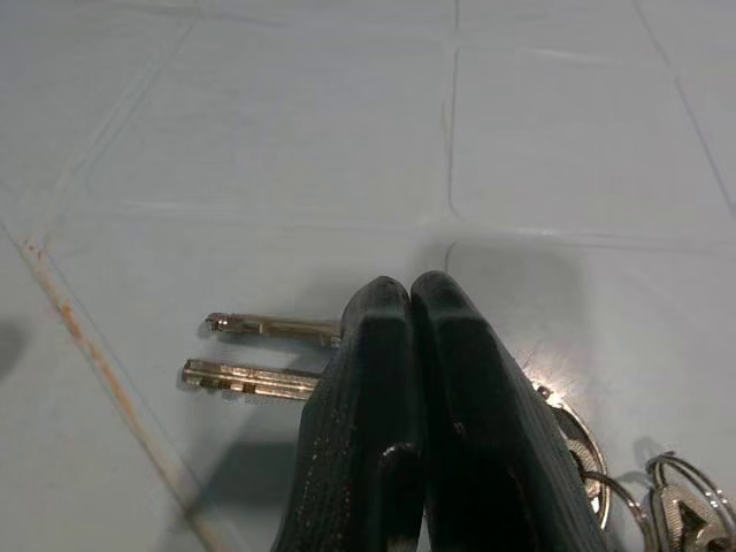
Estimate how far from the lens point (634, 478) is. Measure in m. Answer: approximately 0.104m
Checking: how far is point (83, 133) from point (182, 76), in m? Answer: approximately 0.043m
For this image, determine the depth of point (492, 143). Measure in m. Answer: approximately 0.170m
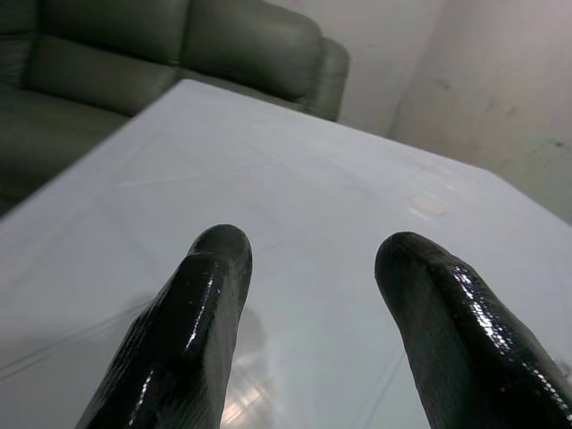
Estimate how far from the lens point (290, 415) is. Measure in m. Answer: approximately 0.153m
Checking: how far is point (62, 365) from point (39, 385), in m? Answer: approximately 0.010m
For this image, determine the depth of point (111, 162). Measure in m. Answer: approximately 0.310m
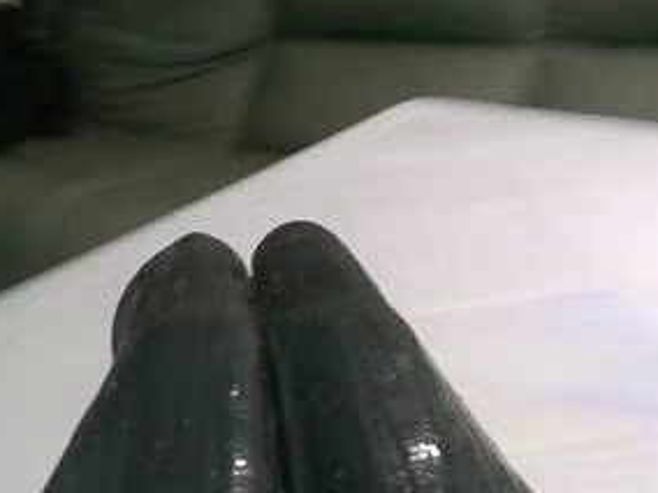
Estimate how far from the lens point (524, 348) is. Measure in m. Answer: approximately 0.421m
Checking: how far is point (167, 265) from point (608, 306), in m? Answer: approximately 0.397m
For this image, determine the depth of point (369, 445). Measure in m. Answer: approximately 0.064m
